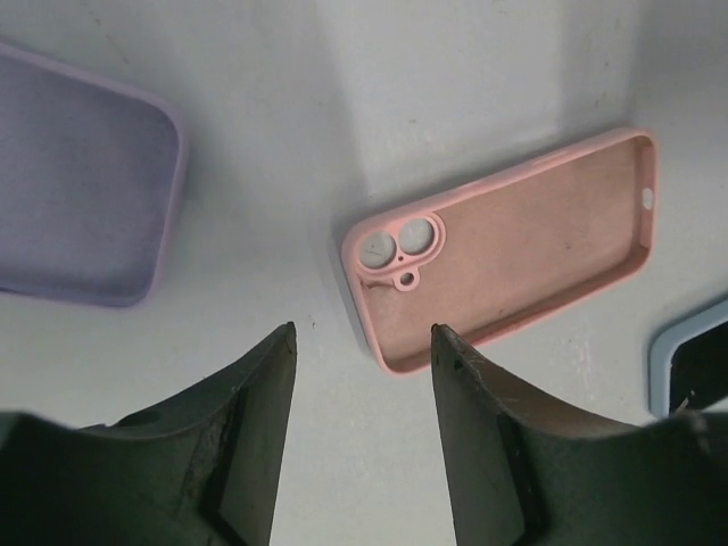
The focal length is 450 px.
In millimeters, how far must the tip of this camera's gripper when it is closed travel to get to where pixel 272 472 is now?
55

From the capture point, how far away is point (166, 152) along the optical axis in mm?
146

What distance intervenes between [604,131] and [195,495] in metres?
0.211

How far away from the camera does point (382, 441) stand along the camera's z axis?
224mm

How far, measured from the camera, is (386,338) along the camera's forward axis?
0.660 ft

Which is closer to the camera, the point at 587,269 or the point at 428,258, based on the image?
the point at 428,258

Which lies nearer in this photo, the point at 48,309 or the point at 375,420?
the point at 48,309

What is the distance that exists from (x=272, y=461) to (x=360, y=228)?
0.316 feet

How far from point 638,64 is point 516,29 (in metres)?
0.064

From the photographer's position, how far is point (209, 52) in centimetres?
14.2

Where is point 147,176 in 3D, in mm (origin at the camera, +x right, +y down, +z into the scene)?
(-73, -33, 147)

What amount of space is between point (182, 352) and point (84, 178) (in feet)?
0.239

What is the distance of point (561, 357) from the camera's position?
0.242m

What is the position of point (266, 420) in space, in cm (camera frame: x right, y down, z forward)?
(-2.4, 3.4, 10.5)

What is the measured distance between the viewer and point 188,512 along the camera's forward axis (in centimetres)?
6.3

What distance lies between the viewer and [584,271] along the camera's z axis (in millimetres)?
221

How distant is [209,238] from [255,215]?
0.018m

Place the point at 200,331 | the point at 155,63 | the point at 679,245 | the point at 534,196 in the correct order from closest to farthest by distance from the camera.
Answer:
the point at 155,63, the point at 200,331, the point at 534,196, the point at 679,245

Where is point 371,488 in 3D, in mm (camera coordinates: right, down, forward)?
(2, 112, 233)

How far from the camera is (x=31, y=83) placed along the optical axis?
128 mm

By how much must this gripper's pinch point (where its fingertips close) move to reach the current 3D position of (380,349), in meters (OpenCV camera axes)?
(0.008, 0.015, 0.048)

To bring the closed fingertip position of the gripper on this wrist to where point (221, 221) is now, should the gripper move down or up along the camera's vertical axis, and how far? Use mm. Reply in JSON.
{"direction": "up", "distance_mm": 37}

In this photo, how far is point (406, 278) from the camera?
0.194 meters

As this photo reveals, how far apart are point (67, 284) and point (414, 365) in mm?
141

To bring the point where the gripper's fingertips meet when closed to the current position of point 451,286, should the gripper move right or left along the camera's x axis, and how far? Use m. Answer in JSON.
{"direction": "right", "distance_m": 0.040}

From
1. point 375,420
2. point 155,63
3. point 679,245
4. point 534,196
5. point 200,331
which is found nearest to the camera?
point 155,63

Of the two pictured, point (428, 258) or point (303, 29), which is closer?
point (303, 29)
